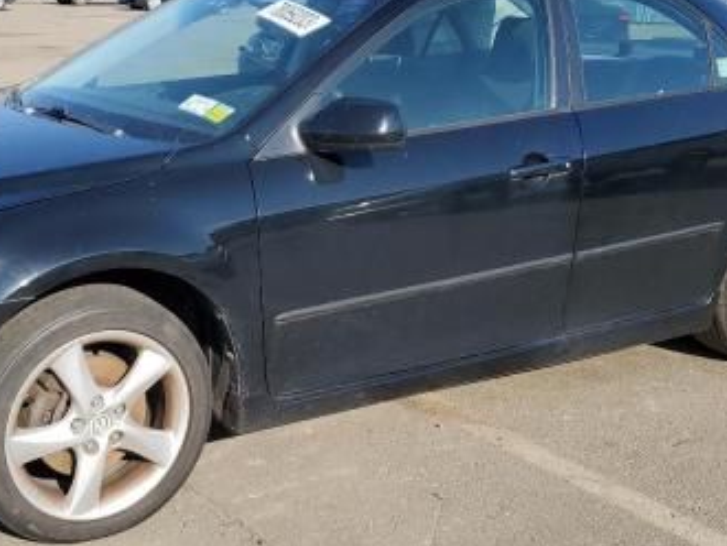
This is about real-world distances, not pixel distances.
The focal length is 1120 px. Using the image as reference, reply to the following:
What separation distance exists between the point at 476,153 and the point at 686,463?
1.25 meters

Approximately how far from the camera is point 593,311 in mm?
4070

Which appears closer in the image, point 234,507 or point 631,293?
point 234,507

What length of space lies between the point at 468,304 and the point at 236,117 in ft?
3.21

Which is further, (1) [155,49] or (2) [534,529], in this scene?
(1) [155,49]

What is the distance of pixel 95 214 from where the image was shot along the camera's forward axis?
117 inches

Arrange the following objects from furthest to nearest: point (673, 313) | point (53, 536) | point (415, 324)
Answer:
1. point (673, 313)
2. point (415, 324)
3. point (53, 536)

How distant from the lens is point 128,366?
123 inches

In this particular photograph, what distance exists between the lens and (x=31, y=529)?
2996 millimetres

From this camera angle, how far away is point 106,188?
9.97 feet

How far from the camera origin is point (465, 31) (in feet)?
12.5

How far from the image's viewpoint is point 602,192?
155 inches

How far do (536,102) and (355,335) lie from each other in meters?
1.06

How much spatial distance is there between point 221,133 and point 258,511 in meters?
1.13

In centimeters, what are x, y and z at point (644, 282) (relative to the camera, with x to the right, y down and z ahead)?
(101, 4, 420)

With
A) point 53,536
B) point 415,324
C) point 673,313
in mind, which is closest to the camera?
point 53,536

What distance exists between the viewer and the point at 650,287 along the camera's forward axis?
4.23 meters

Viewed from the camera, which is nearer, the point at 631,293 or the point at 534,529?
the point at 534,529

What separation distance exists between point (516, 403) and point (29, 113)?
2057 mm

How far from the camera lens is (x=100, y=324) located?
9.76ft

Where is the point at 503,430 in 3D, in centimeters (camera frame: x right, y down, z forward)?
(49, 55, 400)

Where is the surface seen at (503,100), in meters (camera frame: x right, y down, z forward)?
(0.46, -0.58, 3.81)

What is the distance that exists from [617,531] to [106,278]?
1.65 meters
